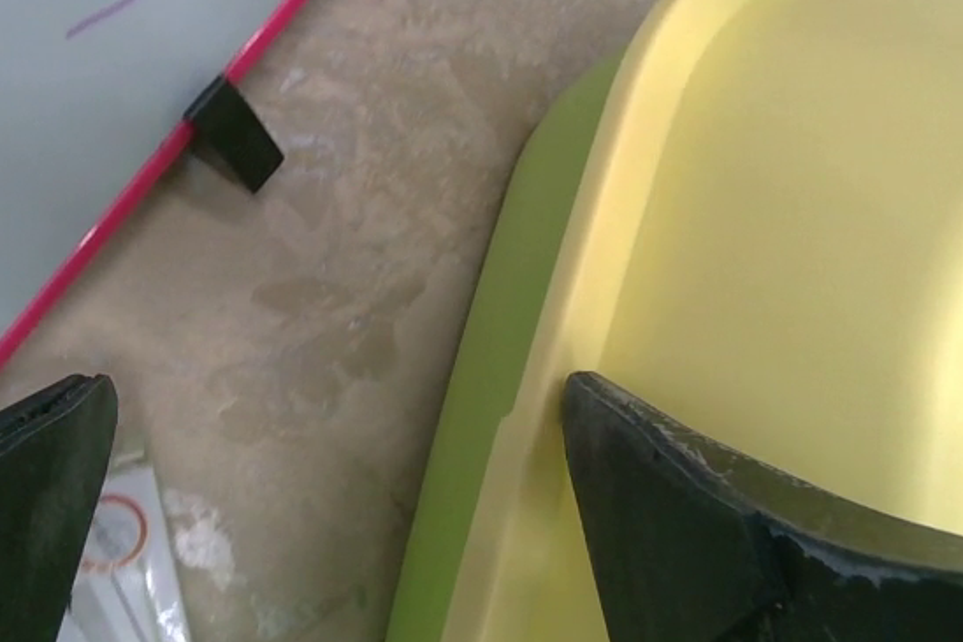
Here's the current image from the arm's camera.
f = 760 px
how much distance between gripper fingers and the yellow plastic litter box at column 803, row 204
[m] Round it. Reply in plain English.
About 0.09 m.
